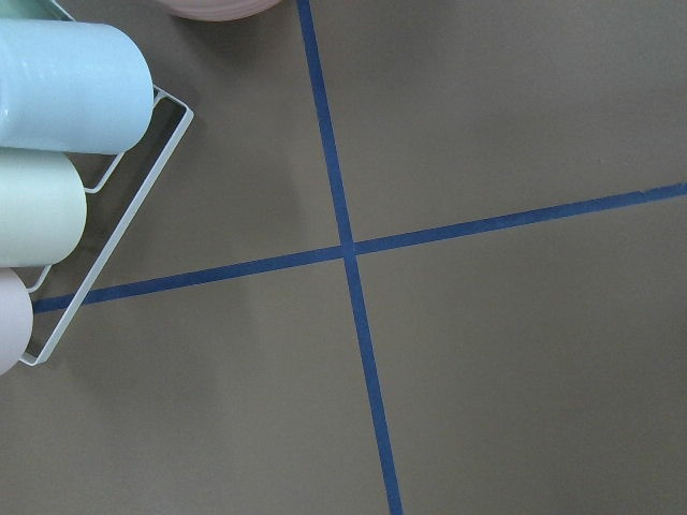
depth from camera for the surface at 265,327
Use millimeters.
390 millimetres.

For the log: distance between the surface at 200,420 and the surface at 419,327 (millimeters)?
185 millimetres.

please estimate depth for the surface at 191,39
Use millimeters.
392 millimetres.

Give me the depth of the surface at 419,327. Use millimeters.
391 millimetres.

Camera distance of the surface at 200,420 (millimeters)?
389 millimetres.

Let me check the distance from the surface at 513,128 to the surface at 191,39. Use millimeters.
263 millimetres.

